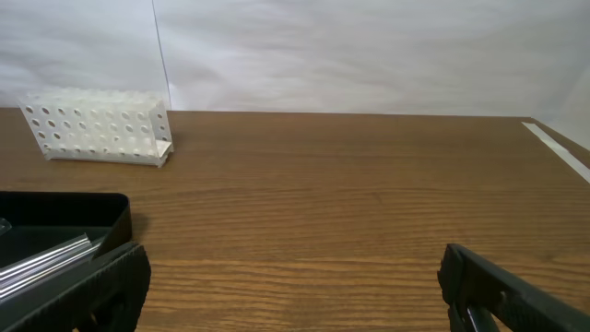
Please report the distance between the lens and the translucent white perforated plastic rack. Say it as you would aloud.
forty-two centimetres

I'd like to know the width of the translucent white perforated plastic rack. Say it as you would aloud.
eleven centimetres

